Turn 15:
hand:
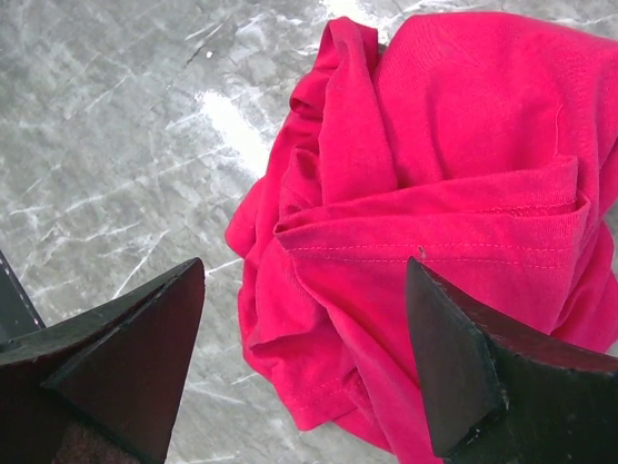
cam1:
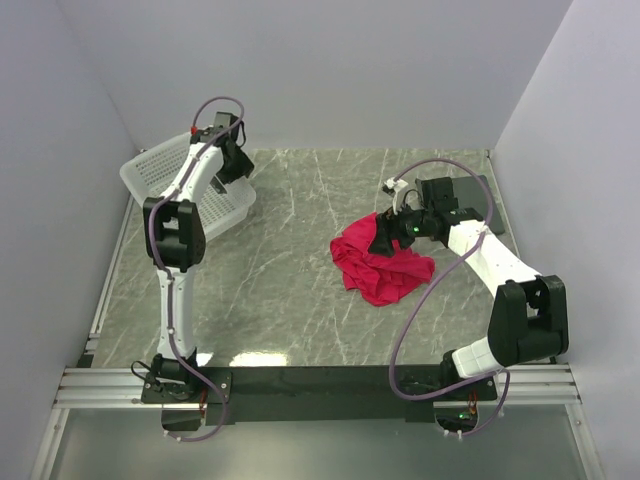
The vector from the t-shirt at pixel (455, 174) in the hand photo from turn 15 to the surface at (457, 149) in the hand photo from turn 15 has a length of 0.011 m.
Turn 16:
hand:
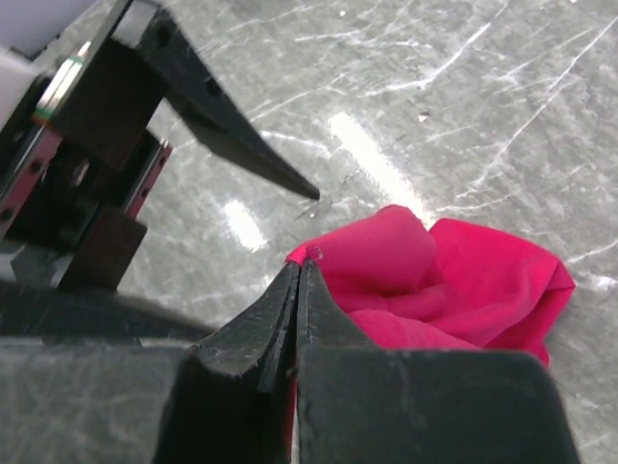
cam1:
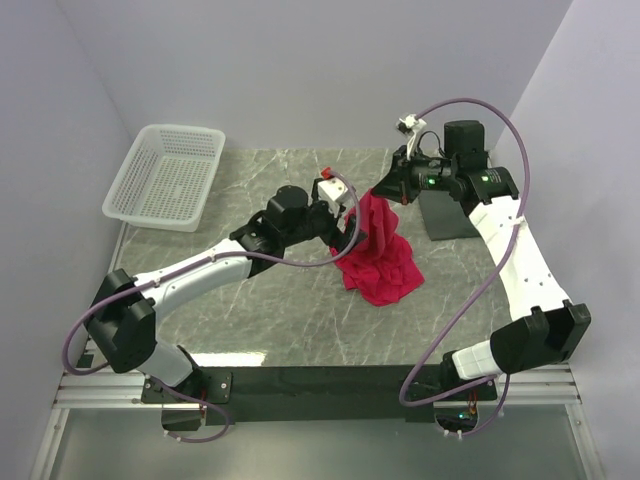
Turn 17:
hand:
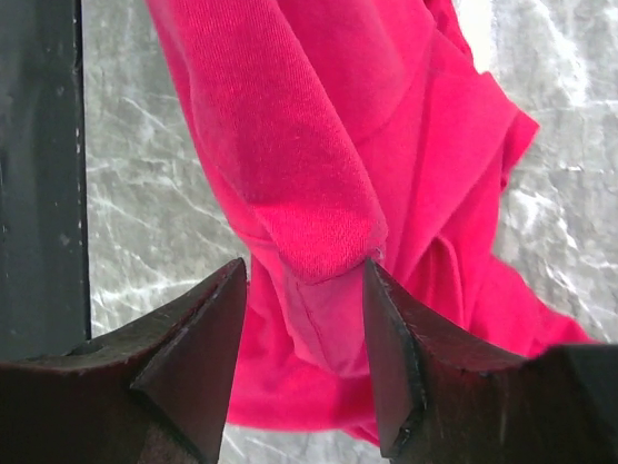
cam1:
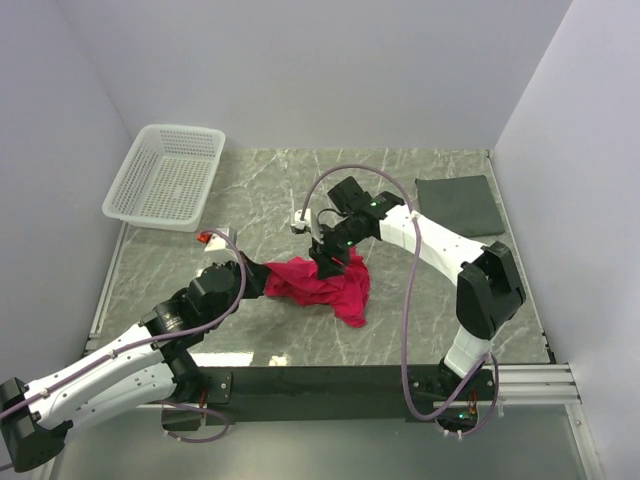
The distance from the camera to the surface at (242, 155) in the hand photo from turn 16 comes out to 0.225 m.
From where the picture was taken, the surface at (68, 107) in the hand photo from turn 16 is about 0.158 m away.
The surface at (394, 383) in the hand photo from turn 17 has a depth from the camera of 0.085 m.
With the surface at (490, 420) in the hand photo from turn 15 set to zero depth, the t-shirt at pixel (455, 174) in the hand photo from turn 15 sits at 0.111 m.
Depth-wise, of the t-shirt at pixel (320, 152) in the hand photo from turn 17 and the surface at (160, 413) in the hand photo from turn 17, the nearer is the surface at (160, 413) in the hand photo from turn 17.
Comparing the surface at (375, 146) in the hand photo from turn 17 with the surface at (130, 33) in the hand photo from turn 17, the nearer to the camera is the surface at (375, 146) in the hand photo from turn 17.
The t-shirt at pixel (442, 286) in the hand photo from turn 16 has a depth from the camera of 0.359 m.
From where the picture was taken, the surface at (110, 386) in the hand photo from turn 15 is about 0.087 m away.
